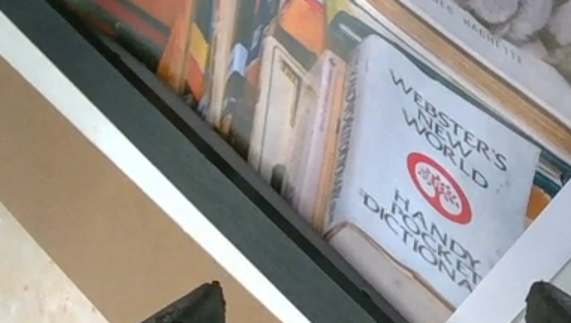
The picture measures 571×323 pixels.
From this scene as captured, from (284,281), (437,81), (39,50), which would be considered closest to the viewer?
(437,81)

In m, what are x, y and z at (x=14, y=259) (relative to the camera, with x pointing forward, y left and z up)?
(0.370, 0.142, -0.053)

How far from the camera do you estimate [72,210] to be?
331 mm

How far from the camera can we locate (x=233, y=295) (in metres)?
0.279

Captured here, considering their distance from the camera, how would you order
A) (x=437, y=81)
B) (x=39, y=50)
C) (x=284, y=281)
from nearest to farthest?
1. (x=437, y=81)
2. (x=284, y=281)
3. (x=39, y=50)

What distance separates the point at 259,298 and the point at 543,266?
12.1cm

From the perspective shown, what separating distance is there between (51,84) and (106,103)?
60 millimetres

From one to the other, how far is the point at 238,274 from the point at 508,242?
119 mm

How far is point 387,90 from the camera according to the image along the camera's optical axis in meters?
0.222

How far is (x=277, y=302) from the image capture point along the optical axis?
0.266 m

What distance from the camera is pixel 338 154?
0.780 ft

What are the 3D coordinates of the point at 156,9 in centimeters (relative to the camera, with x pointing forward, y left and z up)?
(27.7, 5.0, 6.1)

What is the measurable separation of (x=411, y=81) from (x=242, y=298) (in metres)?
0.120

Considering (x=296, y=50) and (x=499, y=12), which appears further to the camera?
(x=296, y=50)

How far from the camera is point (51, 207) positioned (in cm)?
34.1

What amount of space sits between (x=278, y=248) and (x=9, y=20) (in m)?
0.186

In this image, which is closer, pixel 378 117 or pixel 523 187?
pixel 523 187

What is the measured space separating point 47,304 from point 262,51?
197 mm

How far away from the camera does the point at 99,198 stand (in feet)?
1.047

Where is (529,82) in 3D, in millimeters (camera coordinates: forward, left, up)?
(193, -76, 25)

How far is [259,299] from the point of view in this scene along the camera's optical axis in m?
0.271

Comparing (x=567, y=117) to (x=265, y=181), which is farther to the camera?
(x=265, y=181)

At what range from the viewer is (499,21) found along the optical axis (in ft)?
0.643
